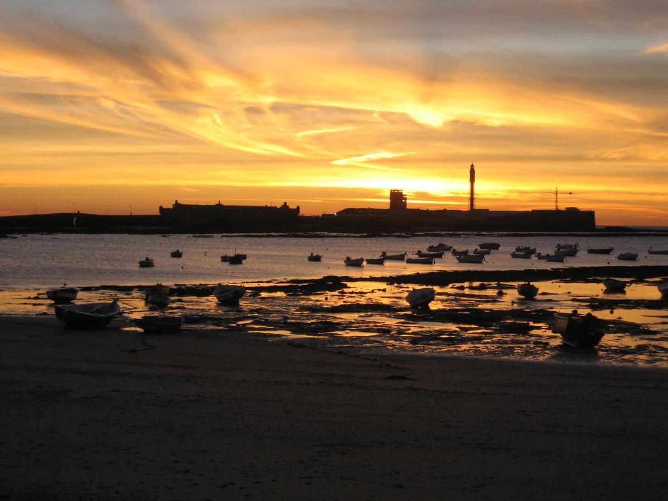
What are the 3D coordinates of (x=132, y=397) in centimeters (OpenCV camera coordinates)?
(-407, 296, 1378)

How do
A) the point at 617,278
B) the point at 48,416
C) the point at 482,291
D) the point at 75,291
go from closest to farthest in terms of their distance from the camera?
the point at 48,416
the point at 75,291
the point at 482,291
the point at 617,278

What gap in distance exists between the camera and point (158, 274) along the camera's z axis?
187ft

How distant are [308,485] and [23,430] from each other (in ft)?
17.1

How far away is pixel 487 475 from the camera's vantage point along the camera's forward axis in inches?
380

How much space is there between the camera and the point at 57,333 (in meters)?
23.1

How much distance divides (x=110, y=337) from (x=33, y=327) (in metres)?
3.96

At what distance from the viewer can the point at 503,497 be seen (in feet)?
29.0

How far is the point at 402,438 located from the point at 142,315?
20164 mm

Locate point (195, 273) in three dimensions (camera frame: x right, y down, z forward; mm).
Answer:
(-12009, 1998, 59125)

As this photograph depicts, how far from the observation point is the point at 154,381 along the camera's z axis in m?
15.5

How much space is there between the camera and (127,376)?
15883mm

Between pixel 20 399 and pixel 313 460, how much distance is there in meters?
6.60

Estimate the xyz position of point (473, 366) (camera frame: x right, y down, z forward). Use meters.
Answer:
(3.74, 3.10, 18.34)

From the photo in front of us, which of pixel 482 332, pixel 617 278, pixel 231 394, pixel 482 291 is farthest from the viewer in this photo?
pixel 617 278

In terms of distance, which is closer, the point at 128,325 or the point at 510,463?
the point at 510,463

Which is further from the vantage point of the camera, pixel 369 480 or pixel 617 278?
pixel 617 278

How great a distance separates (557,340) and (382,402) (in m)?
11.2

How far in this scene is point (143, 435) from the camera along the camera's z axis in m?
11.1

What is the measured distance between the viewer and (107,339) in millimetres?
21922

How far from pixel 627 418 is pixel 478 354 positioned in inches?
302

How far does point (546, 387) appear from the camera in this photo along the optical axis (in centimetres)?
1565

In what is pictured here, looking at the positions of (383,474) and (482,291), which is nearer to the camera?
(383,474)
